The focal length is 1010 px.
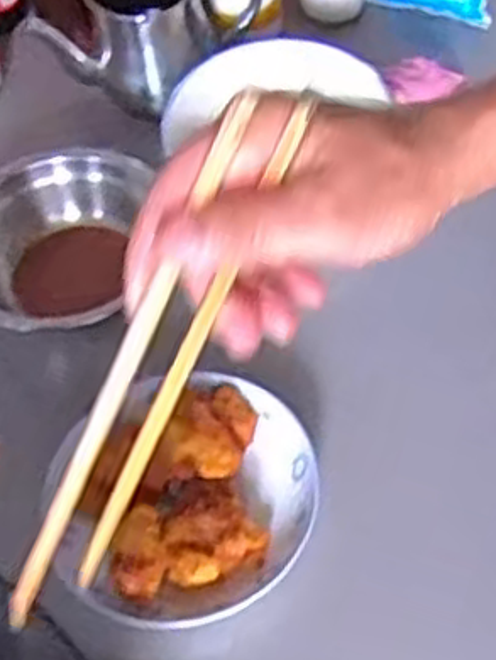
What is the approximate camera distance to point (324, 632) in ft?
4.27

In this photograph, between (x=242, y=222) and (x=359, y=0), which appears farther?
(x=359, y=0)

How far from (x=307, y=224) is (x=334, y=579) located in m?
1.02

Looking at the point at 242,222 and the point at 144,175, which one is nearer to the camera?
the point at 242,222

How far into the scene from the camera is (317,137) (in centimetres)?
36.0

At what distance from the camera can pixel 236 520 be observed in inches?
25.97

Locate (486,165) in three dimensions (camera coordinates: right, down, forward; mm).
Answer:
(94, -65, 388)

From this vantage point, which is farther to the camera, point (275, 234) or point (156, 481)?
point (156, 481)

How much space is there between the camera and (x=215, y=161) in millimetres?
364

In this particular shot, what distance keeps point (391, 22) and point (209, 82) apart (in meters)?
0.25

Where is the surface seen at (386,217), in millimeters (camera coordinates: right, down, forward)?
(51, -42, 368)

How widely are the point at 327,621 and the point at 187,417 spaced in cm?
70.6

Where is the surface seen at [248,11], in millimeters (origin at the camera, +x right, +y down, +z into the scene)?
(1, -290, 918)

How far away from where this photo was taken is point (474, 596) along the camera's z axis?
1331 millimetres

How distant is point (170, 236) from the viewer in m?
0.37

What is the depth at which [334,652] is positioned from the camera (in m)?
1.31

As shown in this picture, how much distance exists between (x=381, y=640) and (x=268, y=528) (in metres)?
0.74

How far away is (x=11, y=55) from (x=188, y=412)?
0.51 metres

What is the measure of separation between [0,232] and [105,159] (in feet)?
0.34

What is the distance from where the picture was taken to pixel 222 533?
0.65 meters

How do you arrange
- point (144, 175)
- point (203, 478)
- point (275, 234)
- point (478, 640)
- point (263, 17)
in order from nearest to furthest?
point (275, 234) < point (203, 478) < point (144, 175) < point (263, 17) < point (478, 640)

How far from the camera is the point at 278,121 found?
0.36 meters

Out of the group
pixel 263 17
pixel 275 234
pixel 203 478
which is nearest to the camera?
pixel 275 234
